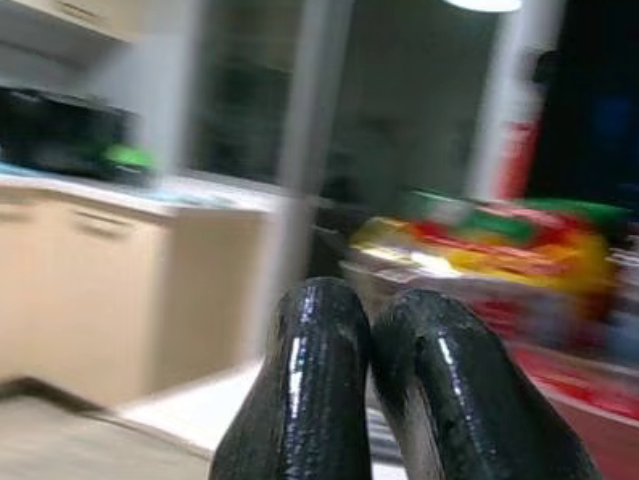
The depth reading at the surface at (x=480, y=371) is 2.8 in.
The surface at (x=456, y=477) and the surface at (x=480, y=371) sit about 0.5 in from each other.
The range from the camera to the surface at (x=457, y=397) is 2.6 in.
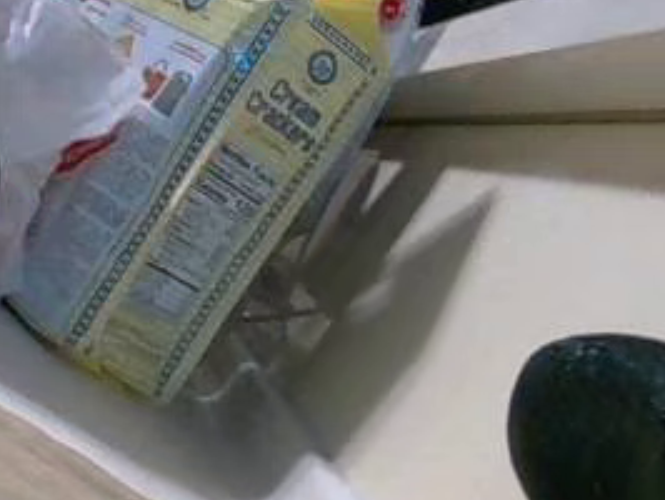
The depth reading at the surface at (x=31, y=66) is 14.7 in.
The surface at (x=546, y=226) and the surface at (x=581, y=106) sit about 2.1 in from each other.
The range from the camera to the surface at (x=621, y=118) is 15.4 in.
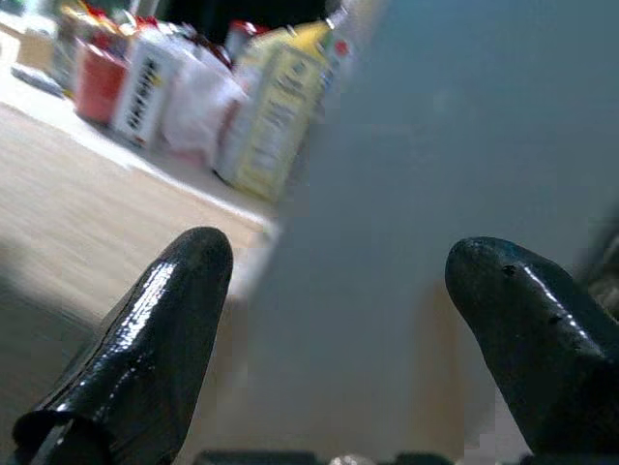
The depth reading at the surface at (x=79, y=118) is 19.2 in.
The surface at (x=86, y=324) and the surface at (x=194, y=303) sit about 3.9 in from each other.
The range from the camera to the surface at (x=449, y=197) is 4.7 in.
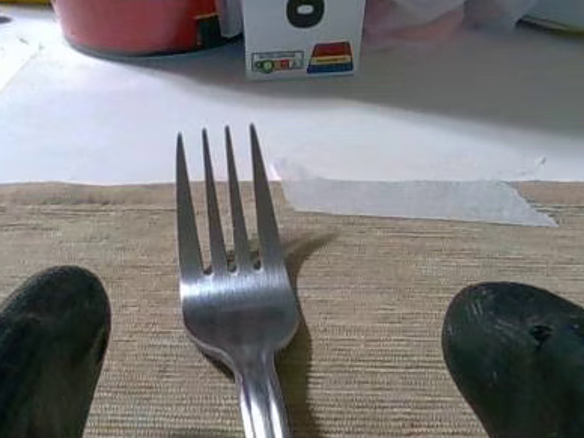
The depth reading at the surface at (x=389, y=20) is 10.2 in.
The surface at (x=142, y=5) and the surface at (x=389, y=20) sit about 4.1 in from each other.
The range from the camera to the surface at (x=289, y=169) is 7.4 in.
